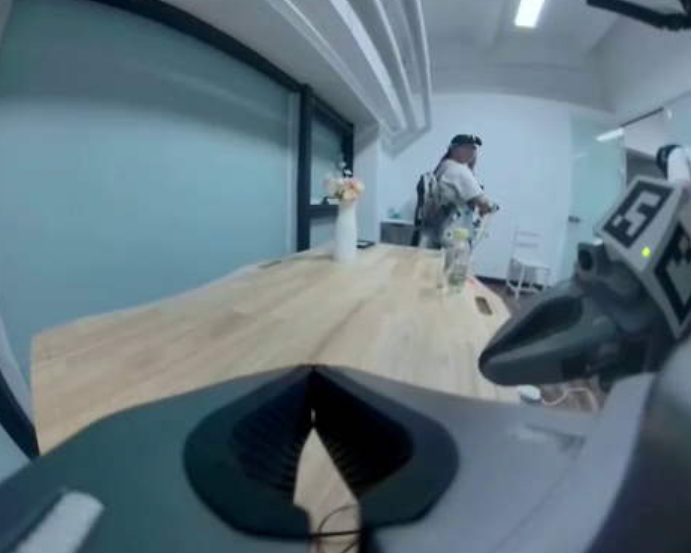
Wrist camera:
1. distance from the worktop at pixel (x=246, y=323) to pixel (x=311, y=56)?
~57.3 inches
2. distance from pixel (x=391, y=147) to pixel (x=138, y=115)?
~115.1 inches
3. distance from pixel (x=401, y=94) to pixel (x=349, y=284)?
~88.2 inches
4. distance from pixel (x=217, y=201) to pixel (x=394, y=91)?
~78.6 inches
